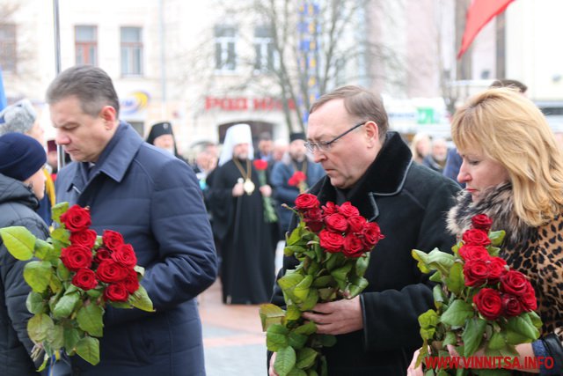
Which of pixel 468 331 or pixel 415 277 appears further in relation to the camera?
pixel 415 277

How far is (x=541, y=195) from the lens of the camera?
272 cm

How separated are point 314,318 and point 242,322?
7225mm

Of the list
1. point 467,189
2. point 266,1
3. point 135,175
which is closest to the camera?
point 467,189

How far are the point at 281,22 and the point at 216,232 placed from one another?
19.1 meters

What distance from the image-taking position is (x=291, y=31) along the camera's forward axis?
2997 centimetres

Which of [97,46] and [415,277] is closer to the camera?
[415,277]

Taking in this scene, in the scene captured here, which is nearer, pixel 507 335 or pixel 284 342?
pixel 507 335

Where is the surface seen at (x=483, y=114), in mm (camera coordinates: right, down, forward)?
(679, -245, 2896)

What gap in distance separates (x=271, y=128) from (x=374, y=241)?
33558mm

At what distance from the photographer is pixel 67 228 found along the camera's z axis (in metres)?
3.09

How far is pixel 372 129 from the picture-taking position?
341 centimetres

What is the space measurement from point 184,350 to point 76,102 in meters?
1.15

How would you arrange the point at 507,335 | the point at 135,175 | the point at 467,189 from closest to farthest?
1. the point at 507,335
2. the point at 467,189
3. the point at 135,175

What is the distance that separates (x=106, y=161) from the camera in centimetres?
369

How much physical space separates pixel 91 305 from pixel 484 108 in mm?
1535

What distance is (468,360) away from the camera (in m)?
2.57

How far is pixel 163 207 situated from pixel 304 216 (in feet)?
2.92

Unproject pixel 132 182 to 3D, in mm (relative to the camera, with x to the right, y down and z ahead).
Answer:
(-635, -22, 3670)

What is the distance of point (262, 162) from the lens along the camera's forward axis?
11781 millimetres

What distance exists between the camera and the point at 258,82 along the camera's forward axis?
31.6 metres

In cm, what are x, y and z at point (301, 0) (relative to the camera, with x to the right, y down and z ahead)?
(69, -650, 2989)

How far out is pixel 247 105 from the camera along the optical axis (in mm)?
35625
